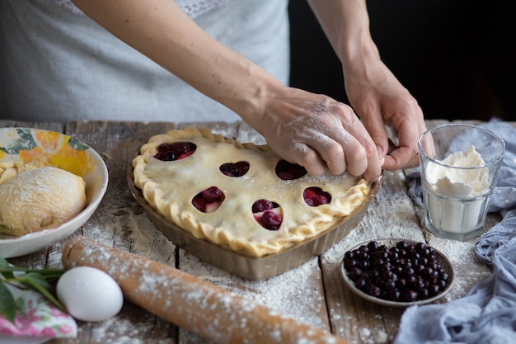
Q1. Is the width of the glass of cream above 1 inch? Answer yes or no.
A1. Yes

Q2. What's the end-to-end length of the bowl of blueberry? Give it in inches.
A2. Approx. 3.8 inches

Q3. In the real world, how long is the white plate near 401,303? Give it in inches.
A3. Approx. 3.9 inches

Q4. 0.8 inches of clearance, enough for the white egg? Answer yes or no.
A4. No

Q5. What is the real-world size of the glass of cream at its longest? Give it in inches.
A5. Approx. 4.2 inches

